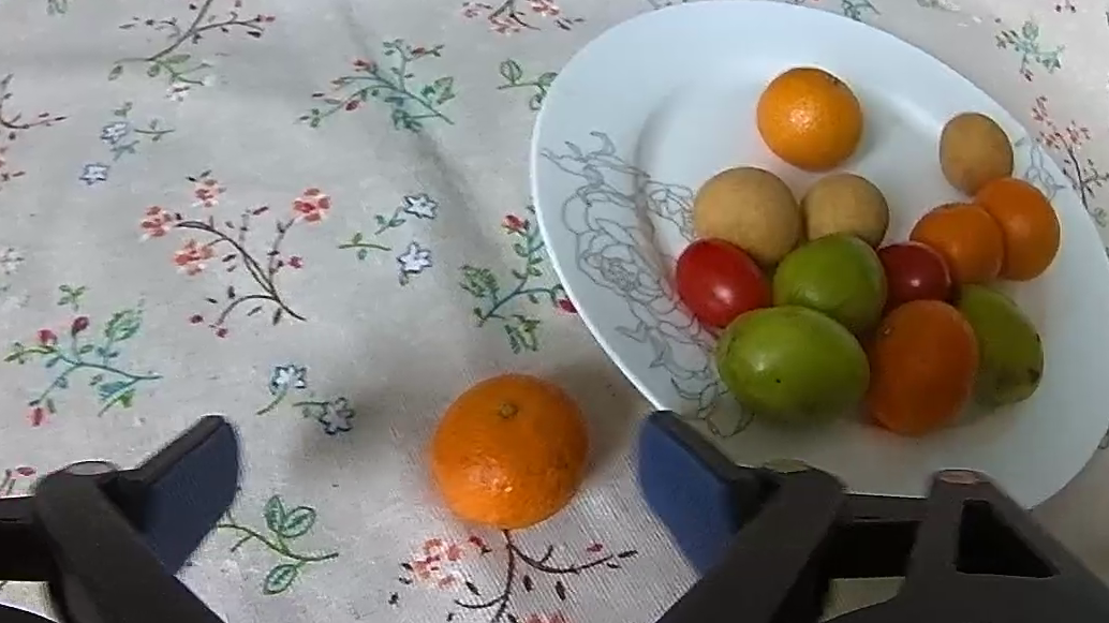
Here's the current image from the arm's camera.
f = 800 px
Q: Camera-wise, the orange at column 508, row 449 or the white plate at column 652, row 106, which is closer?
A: The orange
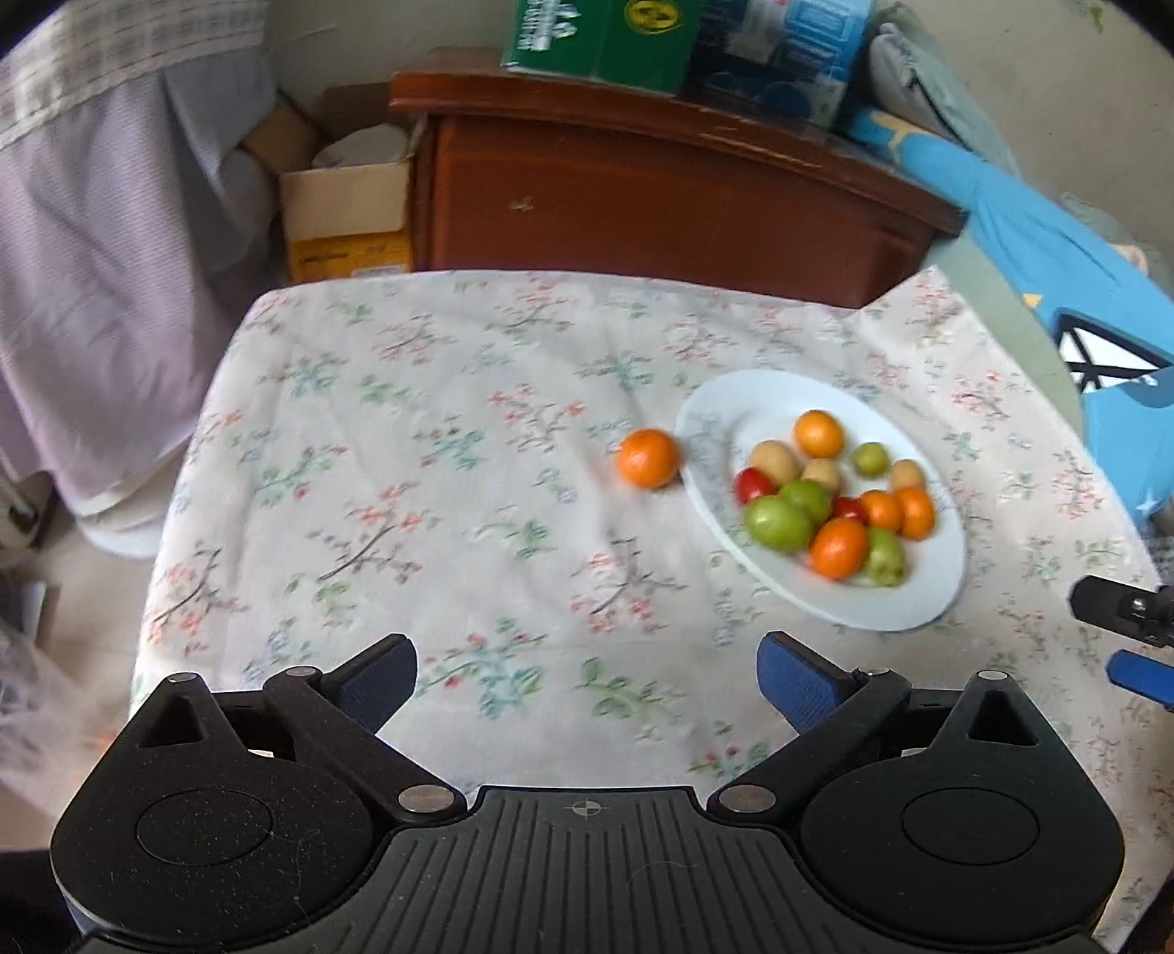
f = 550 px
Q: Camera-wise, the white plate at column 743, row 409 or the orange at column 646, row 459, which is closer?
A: The orange
